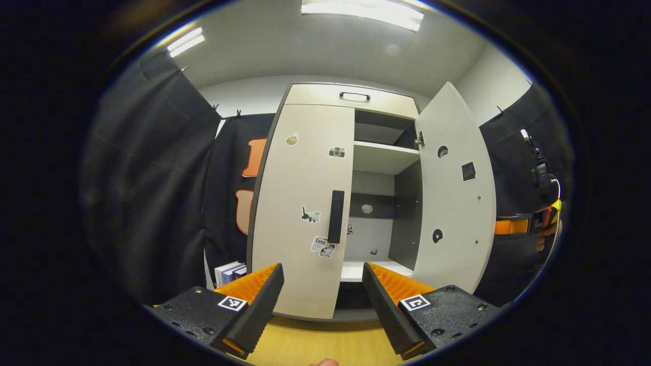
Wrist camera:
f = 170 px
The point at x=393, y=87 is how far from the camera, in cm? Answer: 174.0 centimeters
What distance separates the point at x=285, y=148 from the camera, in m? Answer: 0.476 meters
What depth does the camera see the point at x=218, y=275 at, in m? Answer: 0.414 meters
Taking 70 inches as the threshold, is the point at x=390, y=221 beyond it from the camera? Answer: nope
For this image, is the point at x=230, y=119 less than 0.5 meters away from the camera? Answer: nope
